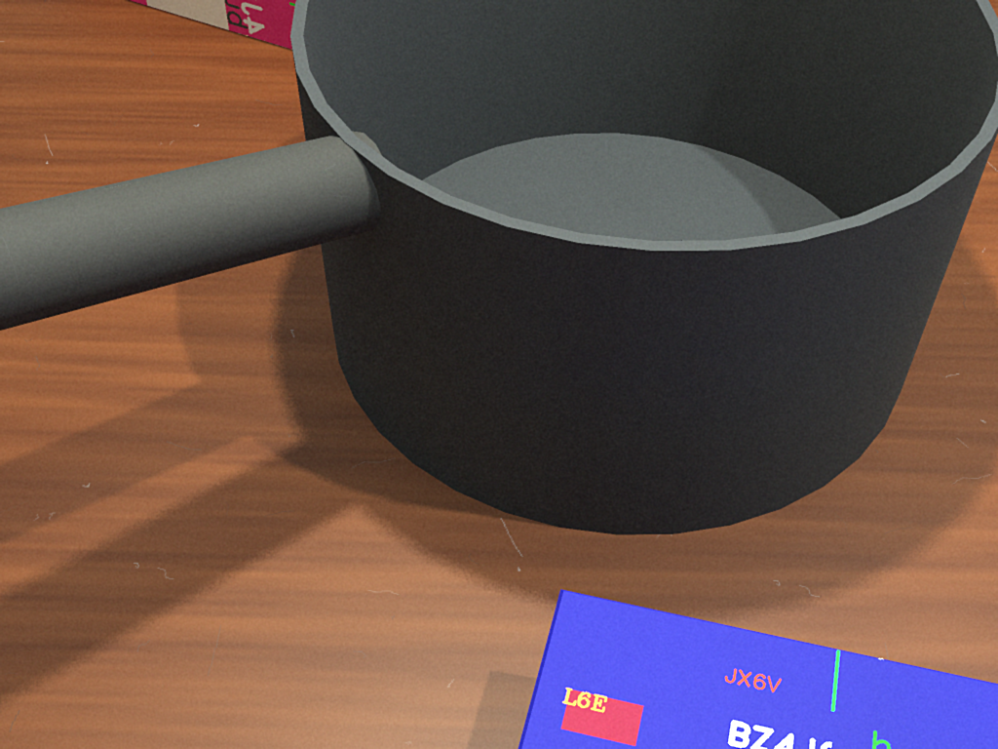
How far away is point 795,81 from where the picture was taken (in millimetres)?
405

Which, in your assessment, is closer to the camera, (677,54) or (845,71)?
(845,71)

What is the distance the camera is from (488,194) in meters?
0.420

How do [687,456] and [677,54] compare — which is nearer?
[687,456]

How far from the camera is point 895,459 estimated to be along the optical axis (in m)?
0.352

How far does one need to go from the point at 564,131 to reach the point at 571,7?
4.5 centimetres

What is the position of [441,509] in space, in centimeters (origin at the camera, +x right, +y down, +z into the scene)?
(-1.4, 3.4, 33.9)

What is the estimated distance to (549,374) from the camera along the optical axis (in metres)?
0.296

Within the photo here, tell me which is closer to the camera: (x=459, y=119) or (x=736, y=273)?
(x=736, y=273)

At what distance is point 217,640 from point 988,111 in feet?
0.705

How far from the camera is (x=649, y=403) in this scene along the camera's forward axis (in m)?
0.297

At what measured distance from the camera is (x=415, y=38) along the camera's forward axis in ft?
1.277

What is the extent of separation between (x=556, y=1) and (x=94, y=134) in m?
0.160

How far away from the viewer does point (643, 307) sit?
0.903 ft

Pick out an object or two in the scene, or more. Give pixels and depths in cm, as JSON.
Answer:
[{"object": "pot", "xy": [567, 320], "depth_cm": 28.1}]

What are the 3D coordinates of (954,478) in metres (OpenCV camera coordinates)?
(0.118, 0.027, 0.348)

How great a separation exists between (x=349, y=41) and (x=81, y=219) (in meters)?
0.130

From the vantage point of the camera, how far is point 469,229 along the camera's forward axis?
0.274 m
